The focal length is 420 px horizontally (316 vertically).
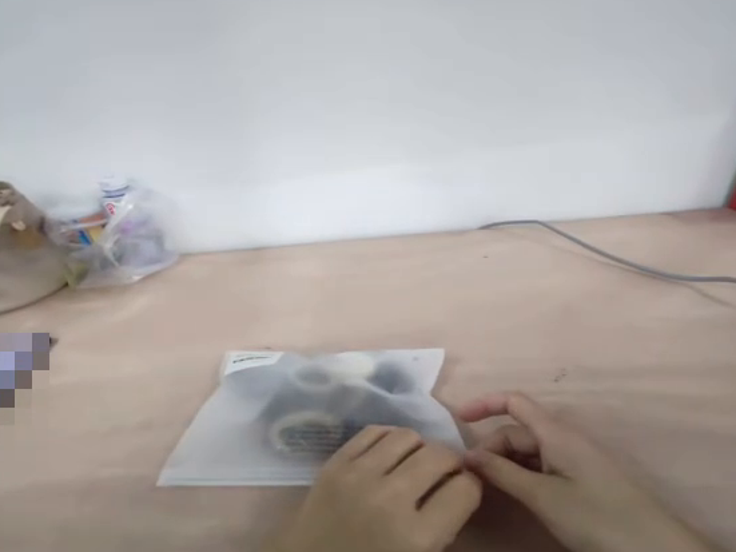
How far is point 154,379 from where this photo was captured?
394 mm

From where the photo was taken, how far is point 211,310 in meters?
0.478

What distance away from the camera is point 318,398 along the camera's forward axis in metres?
0.316

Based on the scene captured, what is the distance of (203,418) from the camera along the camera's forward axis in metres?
0.320

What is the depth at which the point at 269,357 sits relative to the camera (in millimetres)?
368

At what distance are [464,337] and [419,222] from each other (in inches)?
11.44

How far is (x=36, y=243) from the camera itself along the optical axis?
490mm

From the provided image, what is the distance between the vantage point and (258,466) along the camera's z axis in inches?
11.52

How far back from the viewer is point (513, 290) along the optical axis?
47.7 cm

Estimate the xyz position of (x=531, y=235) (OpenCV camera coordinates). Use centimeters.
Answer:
(22.4, -7.9, 59.4)

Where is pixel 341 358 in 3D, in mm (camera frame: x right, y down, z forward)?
(-23, 84, 357)

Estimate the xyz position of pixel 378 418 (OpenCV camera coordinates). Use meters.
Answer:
(0.005, 0.123, 0.306)

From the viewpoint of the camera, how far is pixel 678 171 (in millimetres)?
621
